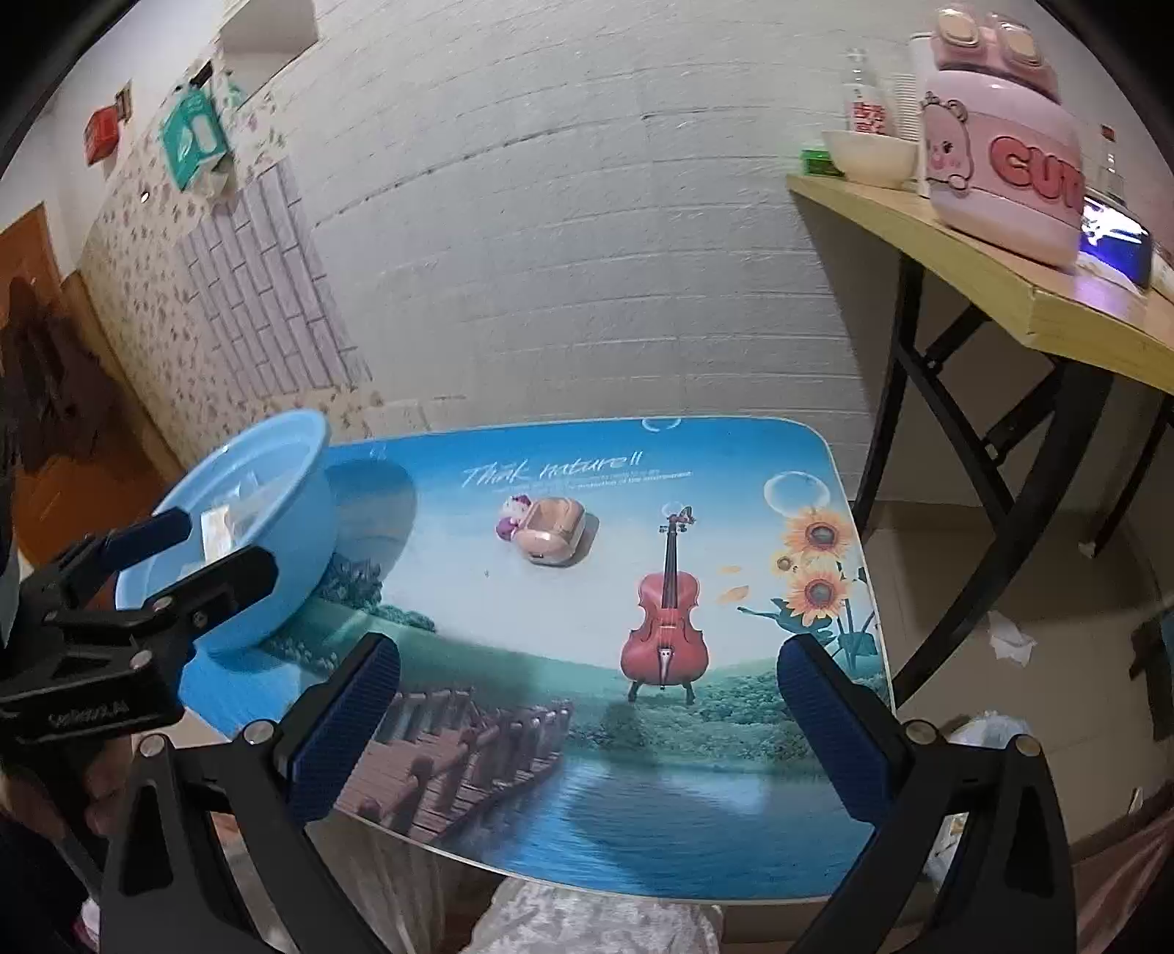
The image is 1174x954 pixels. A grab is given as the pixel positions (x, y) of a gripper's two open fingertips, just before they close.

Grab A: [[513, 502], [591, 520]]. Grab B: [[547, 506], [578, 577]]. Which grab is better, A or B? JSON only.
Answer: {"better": "B", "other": "blocked"}

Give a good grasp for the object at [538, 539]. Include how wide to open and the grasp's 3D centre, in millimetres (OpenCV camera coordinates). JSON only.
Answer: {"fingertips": [[500, 561], [609, 522]], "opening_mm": 77, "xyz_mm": [-22, 25, 295]}

